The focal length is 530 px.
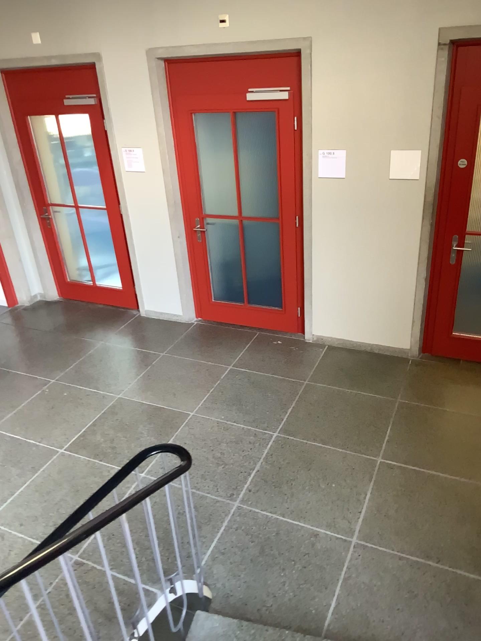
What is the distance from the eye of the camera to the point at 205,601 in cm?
263

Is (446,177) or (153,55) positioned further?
(153,55)

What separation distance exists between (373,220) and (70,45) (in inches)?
117

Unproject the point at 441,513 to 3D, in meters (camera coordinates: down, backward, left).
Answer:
(1.13, -3.08, -1.15)

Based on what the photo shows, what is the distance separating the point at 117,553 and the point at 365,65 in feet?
11.2

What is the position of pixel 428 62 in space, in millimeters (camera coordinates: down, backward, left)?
(-1692, -3514, -1235)

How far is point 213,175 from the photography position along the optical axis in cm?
471

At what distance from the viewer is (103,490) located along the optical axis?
2119mm

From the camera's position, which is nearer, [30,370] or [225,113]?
[225,113]

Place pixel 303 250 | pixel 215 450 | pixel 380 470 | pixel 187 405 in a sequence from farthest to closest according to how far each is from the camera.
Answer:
1. pixel 303 250
2. pixel 187 405
3. pixel 215 450
4. pixel 380 470

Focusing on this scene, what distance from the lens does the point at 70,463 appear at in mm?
3656

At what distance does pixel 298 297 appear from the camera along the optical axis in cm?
480

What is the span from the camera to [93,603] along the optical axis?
2.45 meters

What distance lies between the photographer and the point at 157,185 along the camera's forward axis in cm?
483

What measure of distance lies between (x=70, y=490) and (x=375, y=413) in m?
2.19

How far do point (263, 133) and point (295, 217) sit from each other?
2.40 feet

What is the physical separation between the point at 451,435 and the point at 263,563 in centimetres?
161

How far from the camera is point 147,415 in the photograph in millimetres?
4086

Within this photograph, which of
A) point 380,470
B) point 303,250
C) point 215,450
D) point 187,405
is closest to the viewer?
point 380,470

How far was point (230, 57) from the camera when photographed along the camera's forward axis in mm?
4086

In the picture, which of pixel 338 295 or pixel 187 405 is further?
pixel 338 295

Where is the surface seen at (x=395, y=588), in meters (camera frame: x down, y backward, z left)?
(1.37, -2.69, -0.78)

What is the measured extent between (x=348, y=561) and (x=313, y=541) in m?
0.22
